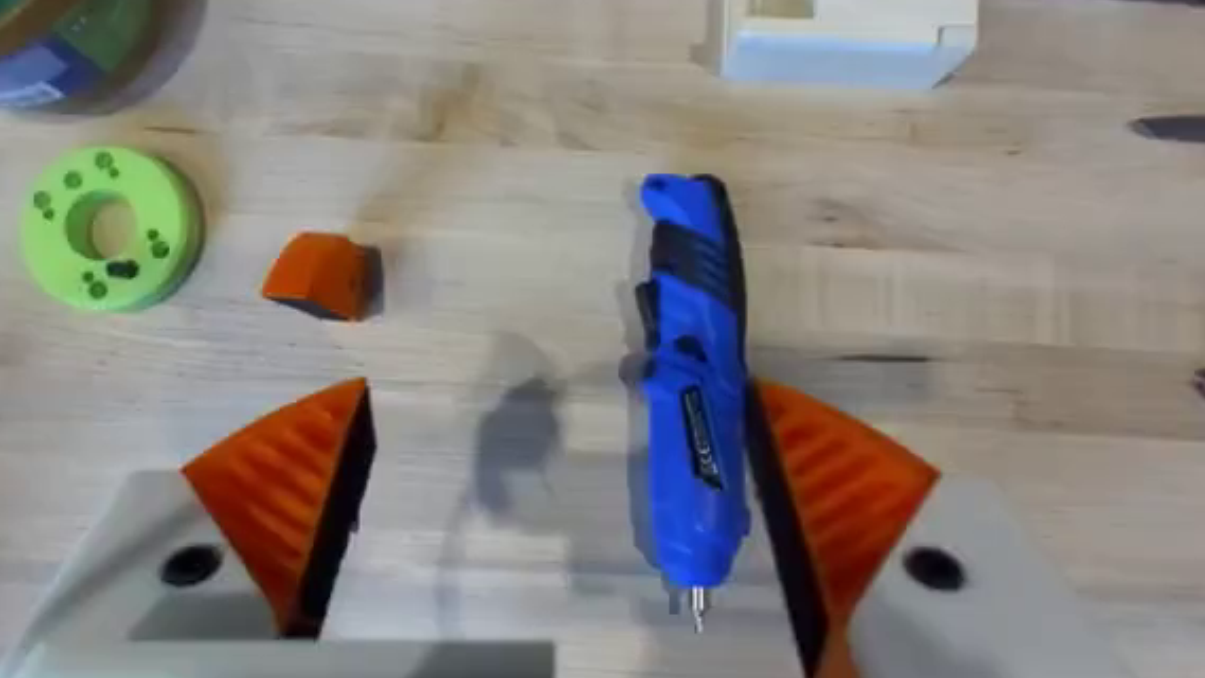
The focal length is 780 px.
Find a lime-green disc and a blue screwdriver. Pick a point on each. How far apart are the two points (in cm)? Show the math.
Lime-green disc: pixel (121, 282), depth ≈ 40.3 cm
Blue screwdriver: pixel (691, 295), depth ≈ 37.8 cm
Gap across the image ≈ 29.2 cm
Depth gap = 40.3 - 37.8 = 2.5 cm
Distance = √(gap across the image² + depth gap²) = √(29.2² + 2.5²) = 29.3 cm
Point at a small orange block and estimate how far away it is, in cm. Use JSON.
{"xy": [318, 280], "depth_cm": 34.8}
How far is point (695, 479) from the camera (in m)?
0.366
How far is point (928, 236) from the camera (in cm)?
41.4
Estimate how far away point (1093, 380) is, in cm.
40.7
